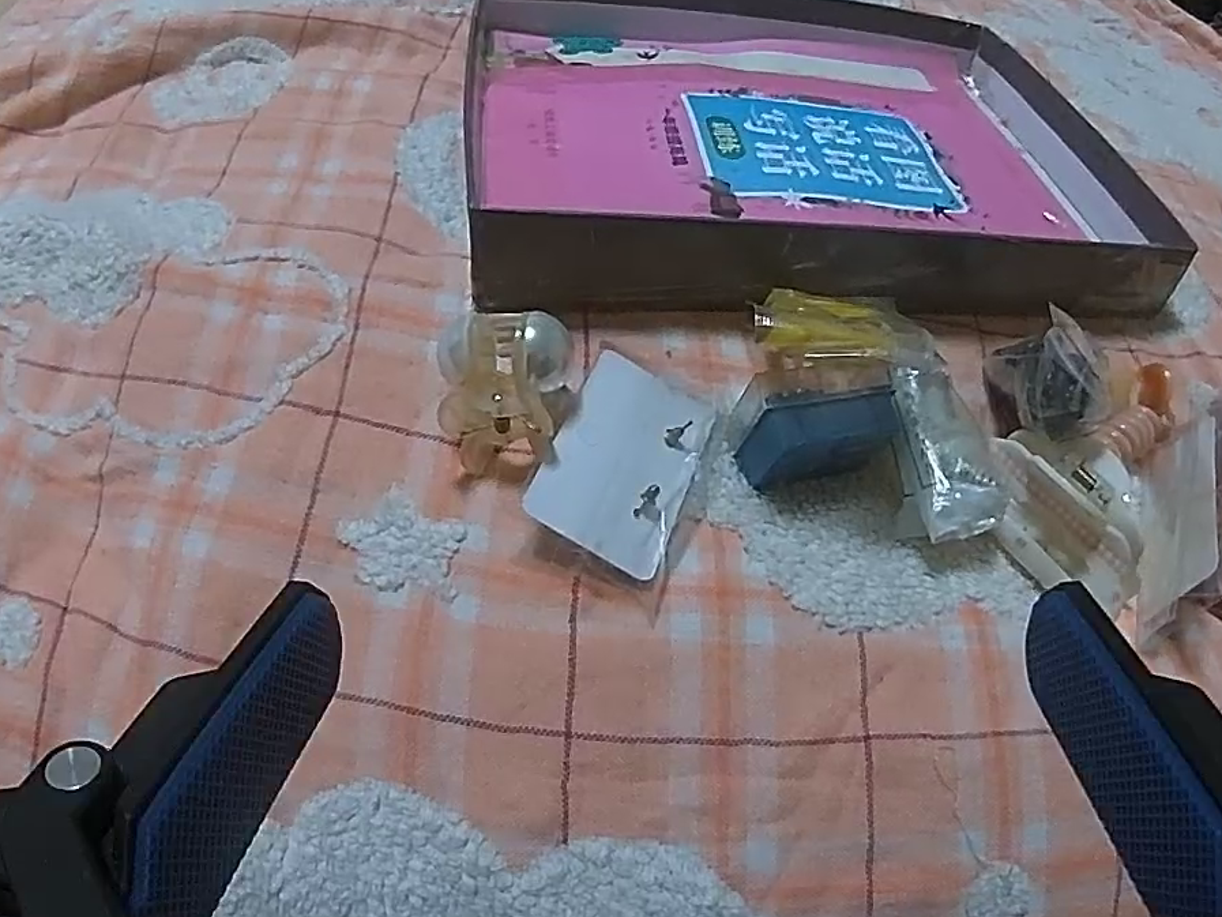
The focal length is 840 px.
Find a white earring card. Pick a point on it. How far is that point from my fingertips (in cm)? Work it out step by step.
Where the fingertips would meet: pixel (675, 584), depth ≈ 13.1 cm
White earring card: pixel (619, 473), depth ≈ 22.8 cm
Forward = object depth - fingertip depth = 22.8 - 13.1 = 9.7 cm
Right of the fingertips ≈ -1.5 cm
Down from the fingertips ≈ -0.5 cm
Total distance = √(forward² + right² + down²) = √(9.7² + (-1.5)² + (-0.5)²) = 9.8 cm
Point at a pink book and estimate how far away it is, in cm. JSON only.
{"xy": [653, 153], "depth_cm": 35.1}
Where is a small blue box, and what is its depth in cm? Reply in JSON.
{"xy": [816, 432], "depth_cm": 23.5}
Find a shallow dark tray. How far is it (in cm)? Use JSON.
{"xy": [816, 275], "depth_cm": 28.3}
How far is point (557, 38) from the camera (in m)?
0.426
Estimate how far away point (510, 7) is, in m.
0.411
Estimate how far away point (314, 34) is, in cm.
37.4
